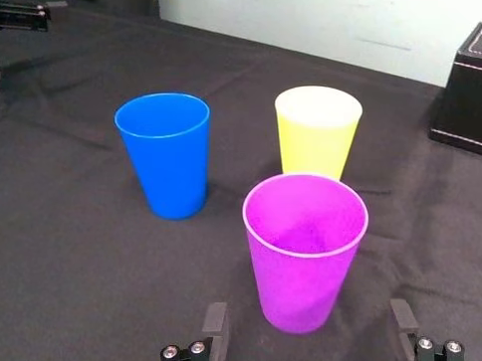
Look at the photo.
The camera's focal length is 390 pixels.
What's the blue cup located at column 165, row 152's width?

53 millimeters, roughly.

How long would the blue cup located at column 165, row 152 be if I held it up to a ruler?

Probably 95 millimeters.

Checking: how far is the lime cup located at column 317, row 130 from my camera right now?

The camera is 268 millimeters from the lime cup located at column 317, row 130.

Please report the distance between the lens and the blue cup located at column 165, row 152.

Its depth is about 258 millimeters.

